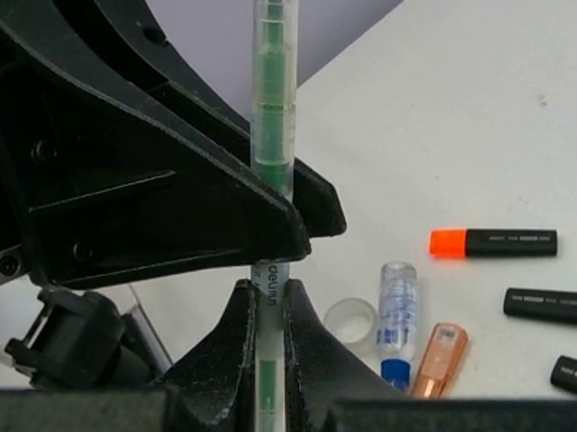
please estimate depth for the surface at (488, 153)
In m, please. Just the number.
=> 0.565
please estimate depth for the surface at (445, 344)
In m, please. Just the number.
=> 0.443
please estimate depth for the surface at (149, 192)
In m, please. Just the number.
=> 0.140
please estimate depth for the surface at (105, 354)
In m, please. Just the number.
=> 0.467
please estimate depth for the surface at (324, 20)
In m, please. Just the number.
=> 0.808
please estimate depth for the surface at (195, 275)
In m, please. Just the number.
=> 0.634
